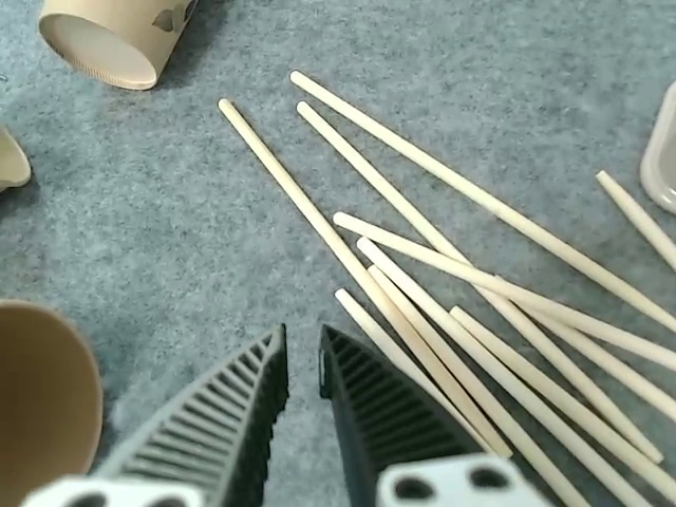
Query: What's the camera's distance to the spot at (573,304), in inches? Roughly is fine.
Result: 7
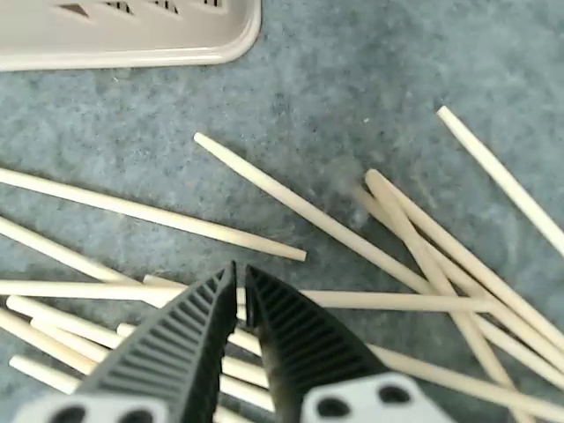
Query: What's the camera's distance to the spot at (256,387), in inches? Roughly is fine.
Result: 6
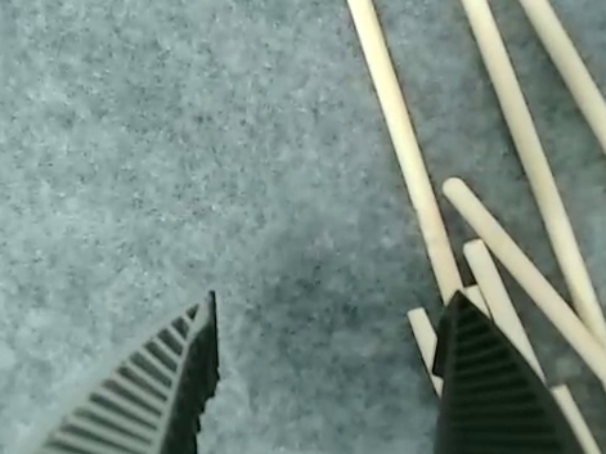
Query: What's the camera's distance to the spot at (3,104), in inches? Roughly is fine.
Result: 6
